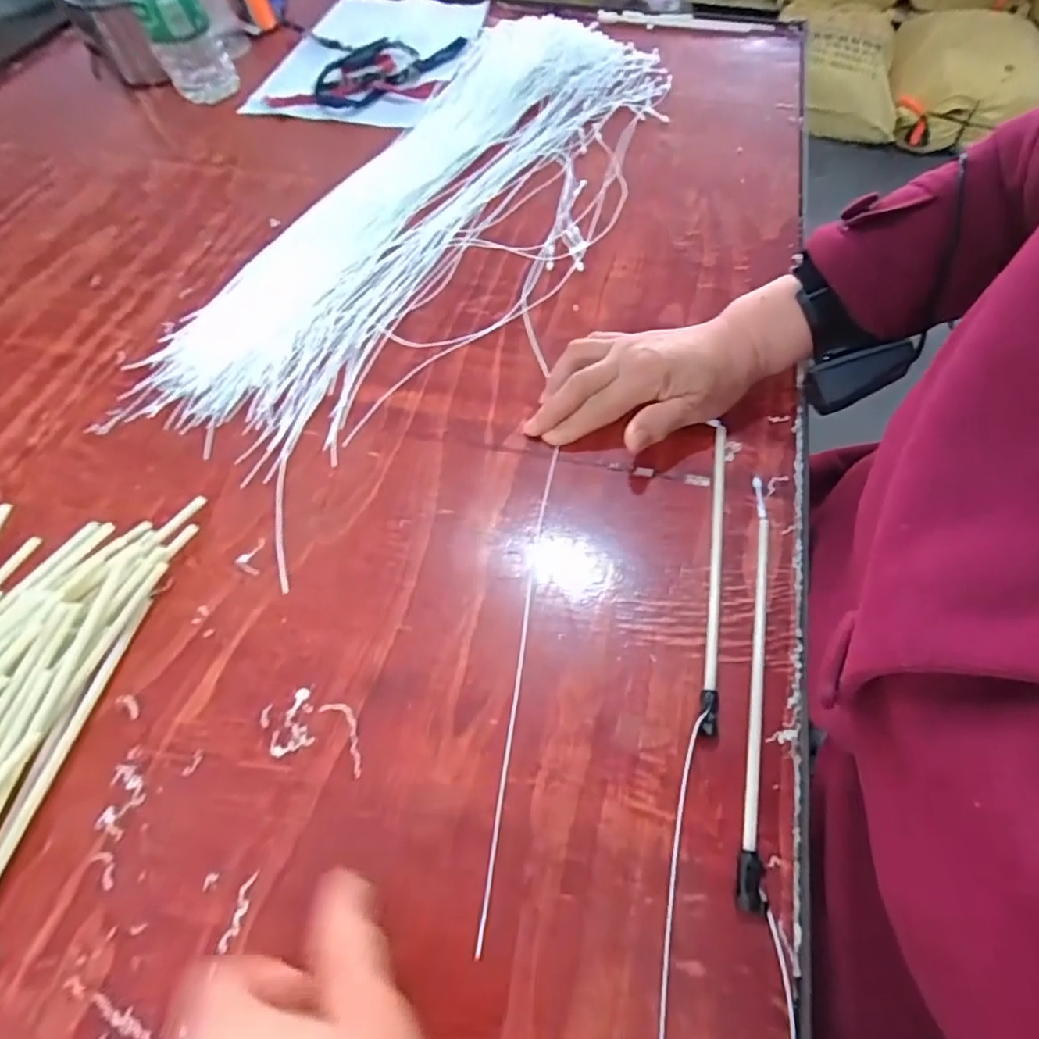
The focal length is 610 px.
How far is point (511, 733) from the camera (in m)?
0.34
